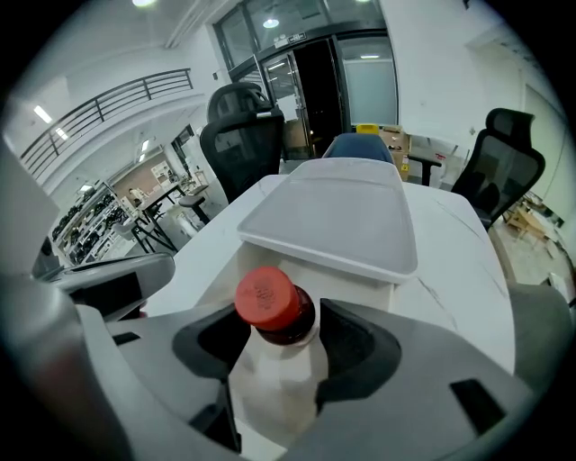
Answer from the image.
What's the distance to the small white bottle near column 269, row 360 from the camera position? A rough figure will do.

11cm

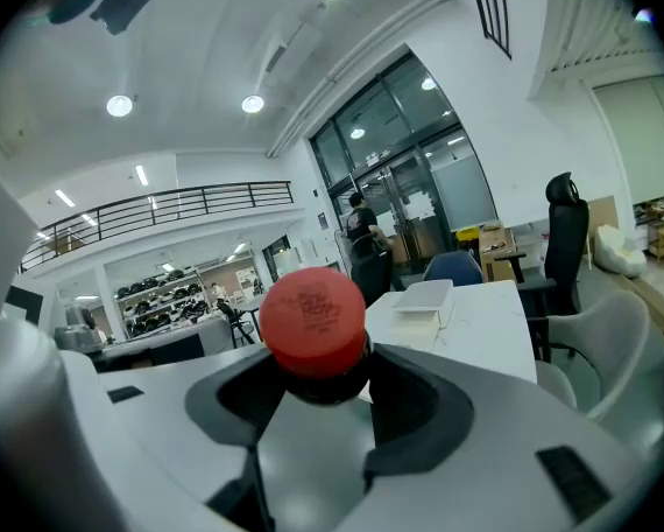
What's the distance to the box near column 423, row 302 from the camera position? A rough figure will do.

60cm

